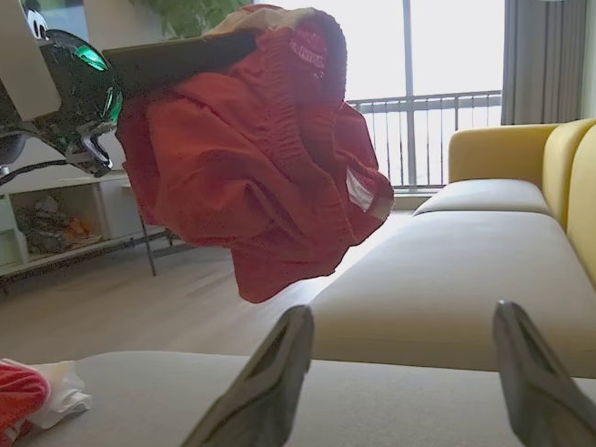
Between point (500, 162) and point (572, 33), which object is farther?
point (572, 33)

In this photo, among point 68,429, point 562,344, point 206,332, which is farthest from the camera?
point 206,332

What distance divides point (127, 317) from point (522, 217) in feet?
5.277

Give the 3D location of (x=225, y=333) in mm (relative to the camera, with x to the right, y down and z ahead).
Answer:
(-263, 406, 1703)

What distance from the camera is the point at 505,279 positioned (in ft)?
2.645

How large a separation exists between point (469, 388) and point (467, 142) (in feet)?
8.928

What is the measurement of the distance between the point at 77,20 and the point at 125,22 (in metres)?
0.488

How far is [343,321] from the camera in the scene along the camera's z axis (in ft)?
2.442

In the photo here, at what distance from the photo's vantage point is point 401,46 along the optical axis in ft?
13.402

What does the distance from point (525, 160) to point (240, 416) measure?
9.779 feet

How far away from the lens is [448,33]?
3.867 metres

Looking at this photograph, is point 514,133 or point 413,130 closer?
point 514,133

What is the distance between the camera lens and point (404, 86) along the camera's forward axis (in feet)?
13.529

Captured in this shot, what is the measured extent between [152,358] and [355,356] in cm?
28.8

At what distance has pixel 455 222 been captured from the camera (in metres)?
1.406

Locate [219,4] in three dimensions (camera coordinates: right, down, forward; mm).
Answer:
(-543, -1592, 3665)

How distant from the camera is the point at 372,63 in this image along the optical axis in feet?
13.897

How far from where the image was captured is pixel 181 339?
1706 mm

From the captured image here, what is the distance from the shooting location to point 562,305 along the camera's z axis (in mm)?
678

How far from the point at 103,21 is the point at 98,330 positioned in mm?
2280

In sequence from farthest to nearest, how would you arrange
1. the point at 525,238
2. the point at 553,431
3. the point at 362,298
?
the point at 525,238 → the point at 362,298 → the point at 553,431

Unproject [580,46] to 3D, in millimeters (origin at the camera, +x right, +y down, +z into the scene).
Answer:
(2120, -1369, 3202)

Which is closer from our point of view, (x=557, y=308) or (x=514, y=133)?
(x=557, y=308)
